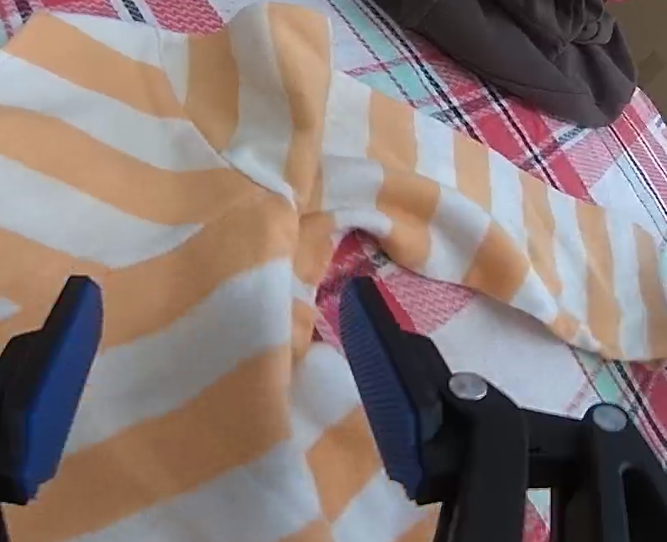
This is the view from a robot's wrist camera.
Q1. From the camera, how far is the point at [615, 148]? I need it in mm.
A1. 380

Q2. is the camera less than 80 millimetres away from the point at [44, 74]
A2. No.

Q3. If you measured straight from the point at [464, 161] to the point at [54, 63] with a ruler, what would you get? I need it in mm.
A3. 192

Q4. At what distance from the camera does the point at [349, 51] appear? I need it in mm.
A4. 267

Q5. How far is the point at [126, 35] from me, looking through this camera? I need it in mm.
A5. 189

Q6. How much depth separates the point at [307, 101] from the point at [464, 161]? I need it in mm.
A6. 63

